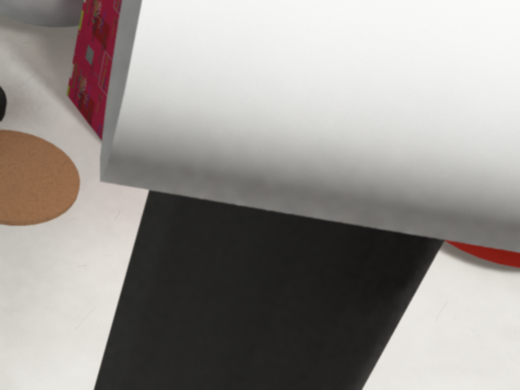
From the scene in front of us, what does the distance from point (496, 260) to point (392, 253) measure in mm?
718

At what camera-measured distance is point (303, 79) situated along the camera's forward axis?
35.5 cm

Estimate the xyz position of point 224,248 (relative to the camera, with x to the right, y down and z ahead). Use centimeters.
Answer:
(-0.9, 1.4, 43.3)

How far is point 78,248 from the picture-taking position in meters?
1.072

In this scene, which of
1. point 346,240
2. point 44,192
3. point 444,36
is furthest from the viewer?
point 44,192

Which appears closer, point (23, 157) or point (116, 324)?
point (116, 324)

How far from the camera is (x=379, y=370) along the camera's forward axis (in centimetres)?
104.6

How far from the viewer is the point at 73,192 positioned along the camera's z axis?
1107 mm

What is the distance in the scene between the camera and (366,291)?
0.440 metres

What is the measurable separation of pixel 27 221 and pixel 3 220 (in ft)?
0.050

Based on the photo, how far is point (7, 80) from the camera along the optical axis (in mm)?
1192

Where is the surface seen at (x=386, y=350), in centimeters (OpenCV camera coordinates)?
(8.1, 9.9, 106.2)

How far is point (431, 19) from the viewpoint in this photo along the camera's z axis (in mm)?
352

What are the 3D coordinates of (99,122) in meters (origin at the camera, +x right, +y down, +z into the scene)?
(-0.111, -0.051, 1.158)

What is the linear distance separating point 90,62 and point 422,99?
0.811 meters

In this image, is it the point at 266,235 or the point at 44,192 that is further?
the point at 44,192

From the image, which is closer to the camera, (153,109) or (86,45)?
(153,109)

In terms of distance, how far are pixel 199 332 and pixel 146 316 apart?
0.084ft

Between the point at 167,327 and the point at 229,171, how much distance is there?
0.376ft

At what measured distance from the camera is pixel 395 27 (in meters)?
0.351

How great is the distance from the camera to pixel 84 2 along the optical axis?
1141 mm

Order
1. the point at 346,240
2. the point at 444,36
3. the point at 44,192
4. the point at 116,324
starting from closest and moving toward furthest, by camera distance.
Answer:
the point at 444,36
the point at 346,240
the point at 116,324
the point at 44,192

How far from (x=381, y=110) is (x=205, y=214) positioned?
86 millimetres
